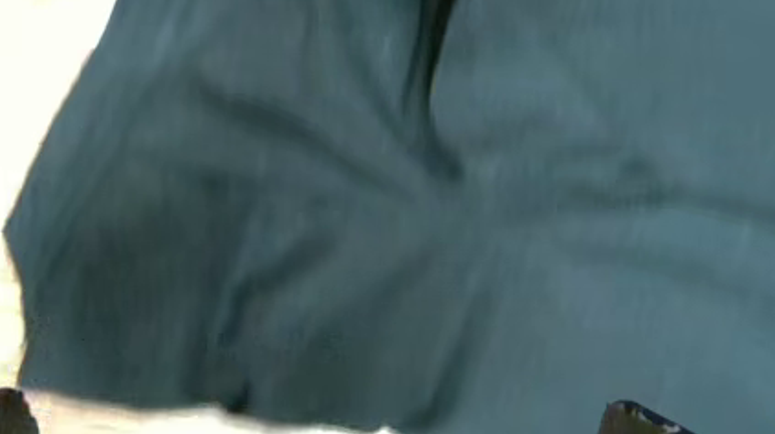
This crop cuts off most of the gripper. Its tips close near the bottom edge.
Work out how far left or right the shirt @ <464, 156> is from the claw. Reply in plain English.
57 mm right.
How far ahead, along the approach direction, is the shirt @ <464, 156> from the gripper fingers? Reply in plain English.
The shirt @ <464, 156>: 142 mm.
